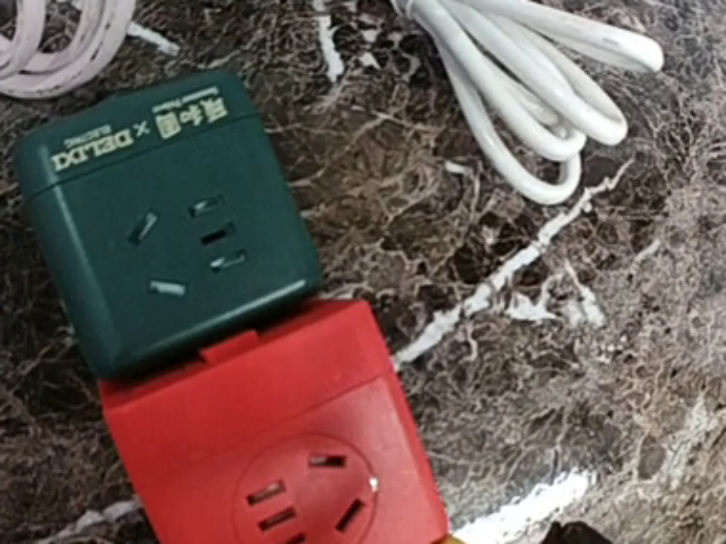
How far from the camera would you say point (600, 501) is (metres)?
0.226
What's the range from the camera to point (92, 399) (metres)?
0.173
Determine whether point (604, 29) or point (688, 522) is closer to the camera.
point (604, 29)
